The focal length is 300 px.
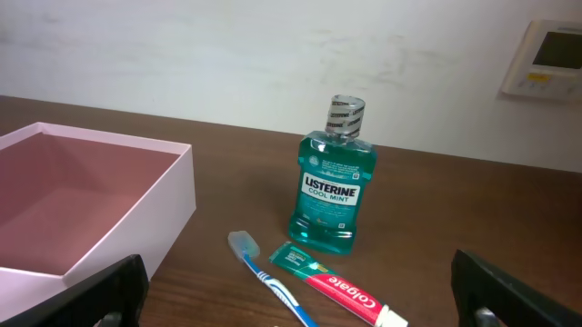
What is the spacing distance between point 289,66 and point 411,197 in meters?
0.33

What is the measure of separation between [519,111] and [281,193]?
0.50 metres

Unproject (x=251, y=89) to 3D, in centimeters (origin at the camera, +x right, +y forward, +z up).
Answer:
(-7.5, 59.9, 14.8)

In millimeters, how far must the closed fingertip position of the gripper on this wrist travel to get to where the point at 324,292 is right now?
203

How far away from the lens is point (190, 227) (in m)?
0.35

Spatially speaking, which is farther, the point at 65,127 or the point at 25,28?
the point at 25,28

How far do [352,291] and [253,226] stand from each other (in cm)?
14.5

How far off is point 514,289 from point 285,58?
0.55 metres

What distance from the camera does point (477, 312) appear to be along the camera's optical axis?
8.0 cm

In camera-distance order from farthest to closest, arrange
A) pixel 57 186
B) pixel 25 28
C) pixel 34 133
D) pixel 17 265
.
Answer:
pixel 25 28 > pixel 57 186 > pixel 34 133 > pixel 17 265

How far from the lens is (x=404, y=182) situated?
0.50m

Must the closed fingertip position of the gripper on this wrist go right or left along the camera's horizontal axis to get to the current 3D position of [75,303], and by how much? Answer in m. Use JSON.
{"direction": "left", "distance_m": 0.047}

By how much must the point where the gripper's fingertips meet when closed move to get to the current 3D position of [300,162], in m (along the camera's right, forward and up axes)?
(0.013, 0.209, 0.035)

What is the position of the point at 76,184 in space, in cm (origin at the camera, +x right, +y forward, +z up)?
(-28.0, 38.8, -3.0)

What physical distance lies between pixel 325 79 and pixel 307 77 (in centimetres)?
3.4

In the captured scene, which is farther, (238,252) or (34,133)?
(34,133)

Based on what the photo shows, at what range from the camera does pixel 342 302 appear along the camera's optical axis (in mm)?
269

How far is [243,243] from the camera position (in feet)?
1.07

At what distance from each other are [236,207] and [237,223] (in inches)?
1.33

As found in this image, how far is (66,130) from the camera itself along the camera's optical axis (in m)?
0.35

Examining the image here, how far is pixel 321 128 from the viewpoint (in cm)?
62.2

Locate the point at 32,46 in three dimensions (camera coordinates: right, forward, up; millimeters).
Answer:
(-530, 605, 240)

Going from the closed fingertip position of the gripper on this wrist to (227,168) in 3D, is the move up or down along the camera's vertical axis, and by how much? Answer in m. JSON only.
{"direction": "up", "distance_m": 0.025}

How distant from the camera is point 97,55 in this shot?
1.965 ft

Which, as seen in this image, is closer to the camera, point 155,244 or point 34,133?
point 155,244

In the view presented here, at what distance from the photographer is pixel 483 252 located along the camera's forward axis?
36.8 cm

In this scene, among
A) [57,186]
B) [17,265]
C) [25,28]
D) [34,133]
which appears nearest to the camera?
[17,265]
